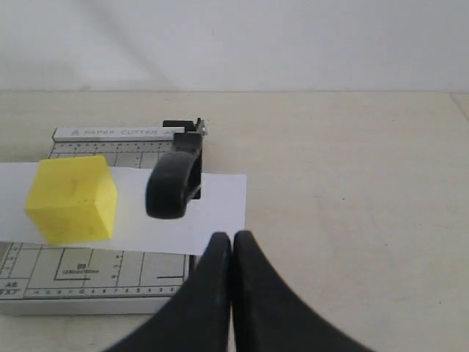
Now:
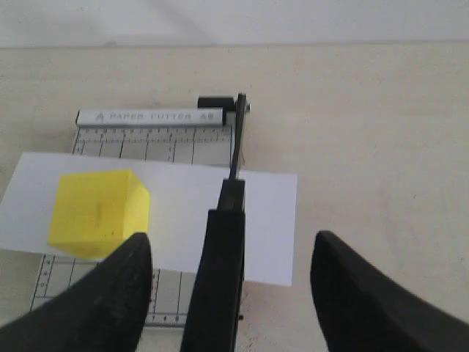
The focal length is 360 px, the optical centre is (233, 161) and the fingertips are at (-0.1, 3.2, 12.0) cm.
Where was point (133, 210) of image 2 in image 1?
[104, 191]
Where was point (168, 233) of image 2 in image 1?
[133, 222]
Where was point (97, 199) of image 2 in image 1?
[72, 177]
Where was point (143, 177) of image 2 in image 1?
[111, 179]
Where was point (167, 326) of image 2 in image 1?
[128, 297]
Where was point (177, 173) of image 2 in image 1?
[143, 175]
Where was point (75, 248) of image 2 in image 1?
[48, 222]
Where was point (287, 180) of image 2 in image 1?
[238, 178]
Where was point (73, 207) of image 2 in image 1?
[51, 182]
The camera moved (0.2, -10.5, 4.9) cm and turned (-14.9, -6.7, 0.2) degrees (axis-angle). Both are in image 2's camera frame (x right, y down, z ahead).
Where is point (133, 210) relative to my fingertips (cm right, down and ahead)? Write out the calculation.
In image 1: (104, 191)
Lens distortion: small
Without the rotation = (104, 191) rotated by (14.9, 6.7, -0.2) degrees = (149, 97)
Disparity in y = 97 - 210 = -113 px
Pixels from centre = 97 - 161 = -64 px
Depth = (focal length · move down - pixels from centre · move ahead) / disparity = (360 · (-10.5) - (-64) · 4.9) / (-113) = (-3780 - (-313.6)) / (-113) = -3466.4 / (-113) = 30.7 cm
Right of the camera = (x - centre x) · depth / focal length = (133 - 233) · 30.7 / 360 = -8.5 cm
Down from the camera = (y - centre y) · depth / focal length = (210 - 161) · 30.7 / 360 = 4.2 cm
Offset = (right, down, depth) - fingertips = (-8.5, 4.2, 30.7) - (-0.1, 3.2, 12.0) = (-8.4, 1.0, 18.7) cm
Between the fingers? no
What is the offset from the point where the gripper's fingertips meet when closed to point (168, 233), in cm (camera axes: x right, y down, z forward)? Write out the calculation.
In image 1: (133, 222)
Lens distortion: small
Without the rotation = (133, 222) rotated by (14.9, 6.7, -0.2) degrees = (178, 128)
Disparity in y = 128 - 233 = -105 px
Pixels from centre = 128 - 161 = -33 px
Depth = (focal length · move down - pixels from centre · move ahead) / disparity = (360 · (-10.5) - (-33) · 4.9) / (-105) = (-3780 - (-161.7)) / (-105) = -3618.3 / (-105) = 34.5 cm
Right of the camera = (x - centre x) · depth / focal length = (168 - 233) · 34.5 / 360 = -6.2 cm
Down from the camera = (y - centre y) · depth / focal length = (233 - 161) · 34.5 / 360 = 6.9 cm
Offset = (right, down, depth) - fingertips = (-6.2, 6.9, 34.5) - (-0.1, 3.2, 12.0) = (-6.1, 3.7, 22.5) cm
Between the fingers? no
